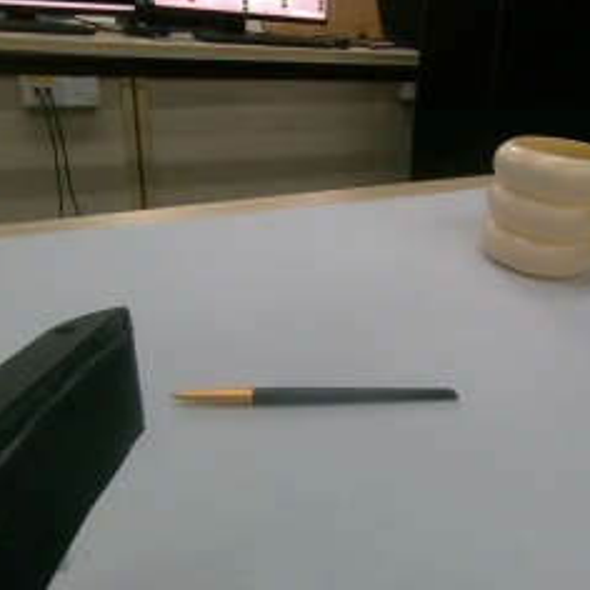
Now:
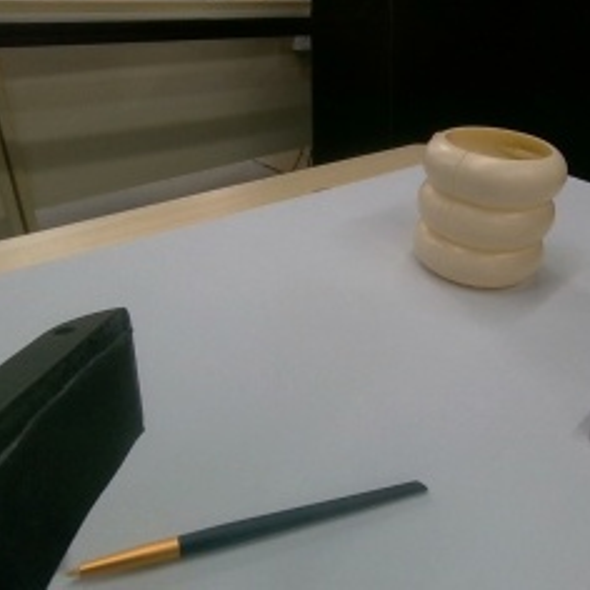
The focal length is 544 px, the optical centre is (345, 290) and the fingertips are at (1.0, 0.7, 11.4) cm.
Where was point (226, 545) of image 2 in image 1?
[287, 404]
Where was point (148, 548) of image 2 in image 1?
[232, 391]
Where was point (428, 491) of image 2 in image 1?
[458, 399]
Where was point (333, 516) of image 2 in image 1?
[376, 401]
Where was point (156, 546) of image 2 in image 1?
[237, 391]
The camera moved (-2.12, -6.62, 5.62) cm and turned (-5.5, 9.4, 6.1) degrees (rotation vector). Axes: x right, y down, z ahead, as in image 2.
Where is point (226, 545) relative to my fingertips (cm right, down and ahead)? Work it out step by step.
Match in image 1: (287, 404)
Lens distortion: small
Corrected for the turn = (287, 404) rotated by (5.5, -9.4, -6.1) degrees = (206, 363)
Parallax in y = 363 − 545 = -182 px
Pixels from centre = 363 − 290 = 73 px
Depth = (focal length × move down − pixels from centre × move ahead) ÷ parallax = (544 × (-6.62) − 73 × 5.62) ÷ (-182) = (-3601.28 − 410.26) ÷ (-182) = -4011.54 ÷ (-182) = 22.0 cm
Right of the camera = (x − centre x) × depth ÷ focal length = (226 − 345) × 22.0 ÷ 544 = -4.8 cm
Down from the camera = (y − centre y) × depth ÷ focal length = (545 − 290) × 22.0 ÷ 544 = 10.3 cm
Offset = (right, down, depth) − fingertips = (-4.8, 10.3, 22.0) − (1.0, 0.7, 11.4) = (-5.8, 9.6, 10.6) cm
Between the fingers? no
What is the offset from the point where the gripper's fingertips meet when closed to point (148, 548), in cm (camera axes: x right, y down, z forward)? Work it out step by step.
Match in image 1: (232, 391)
Lens distortion: small
Corrected for the turn = (232, 391) rotated by (5.5, -9.4, -6.1) degrees = (146, 358)
Parallax in y = 358 − 548 = -190 px
Pixels from centre = 358 − 290 = 68 px
Depth = (focal length × move down − pixels from centre × move ahead) ÷ parallax = (544 × (-6.62) − 68 × 5.62) ÷ (-190) = (-3601.28 − 382.16) ÷ (-190) = -3983.44 ÷ (-190) = 21.0 cm
Right of the camera = (x − centre x) × depth ÷ focal length = (148 − 345) × 21.0 ÷ 544 = -7.6 cm
Down from the camera = (y − centre y) × depth ÷ focal length = (548 − 290) × 21.0 ÷ 544 = 10.0 cm
Offset = (right, down, depth) − fingertips = (-7.6, 10.0, 21.0) − (1.0, 0.7, 11.4) = (-8.6, 9.3, 9.6) cm
Between the fingers? no
